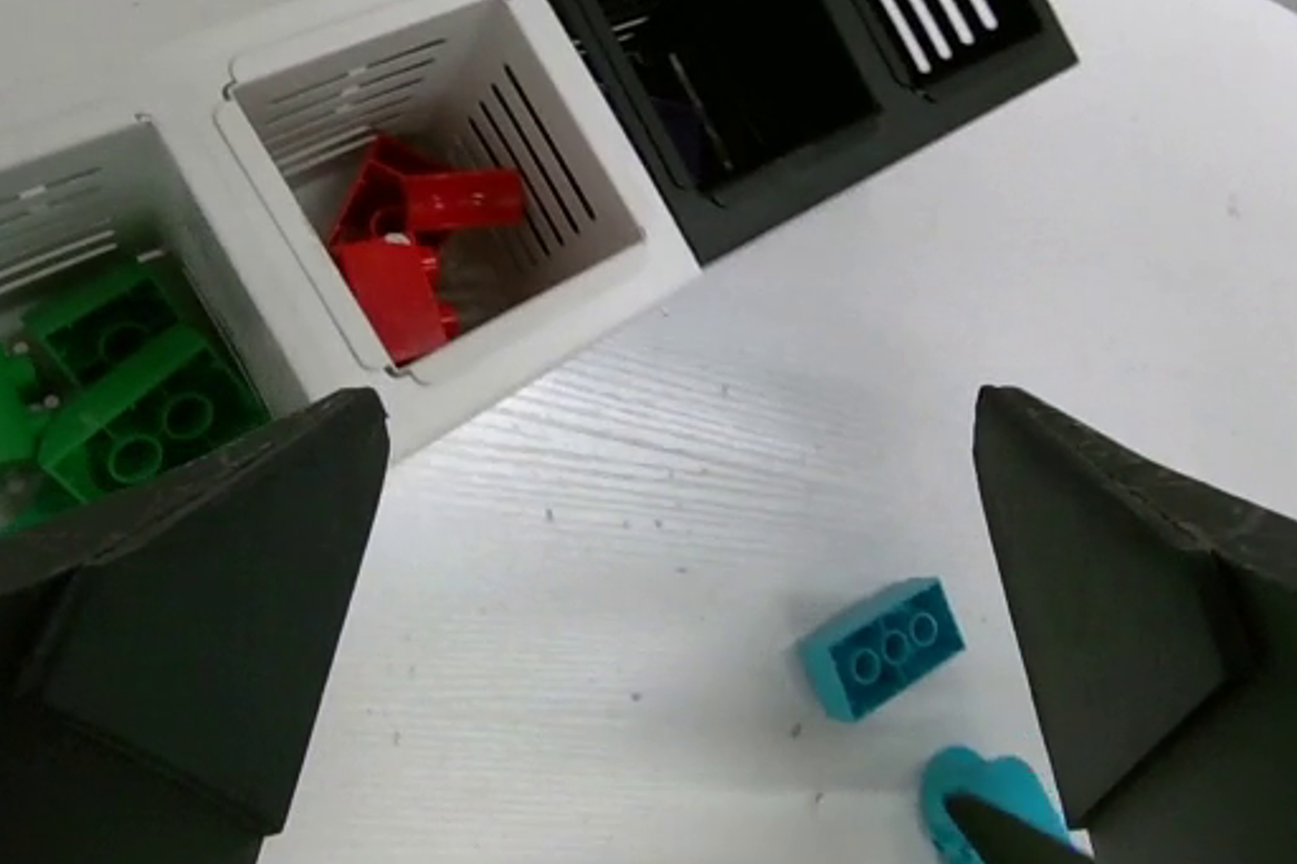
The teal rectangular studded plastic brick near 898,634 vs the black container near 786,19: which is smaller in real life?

The teal rectangular studded plastic brick.

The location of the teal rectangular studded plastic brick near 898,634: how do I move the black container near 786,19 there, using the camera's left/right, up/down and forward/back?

2.0 in to the right, 8.9 in down and 2.8 in forward.

